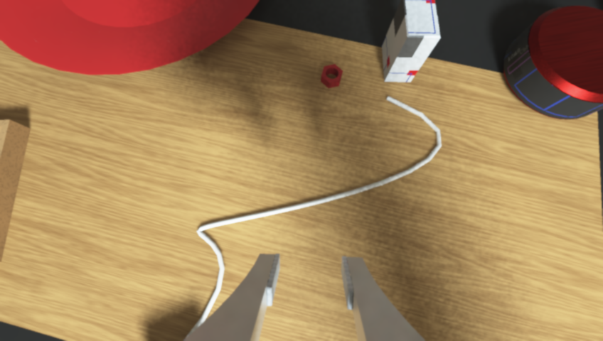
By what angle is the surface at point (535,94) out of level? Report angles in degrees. 90 deg.
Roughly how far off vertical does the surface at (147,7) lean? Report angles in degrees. 90 deg.
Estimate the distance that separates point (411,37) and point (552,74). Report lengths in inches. 4.3 inches.
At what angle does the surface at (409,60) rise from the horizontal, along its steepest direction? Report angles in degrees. 90 deg.
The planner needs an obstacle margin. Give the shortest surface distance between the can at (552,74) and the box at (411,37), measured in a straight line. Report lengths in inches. 3.1 inches.
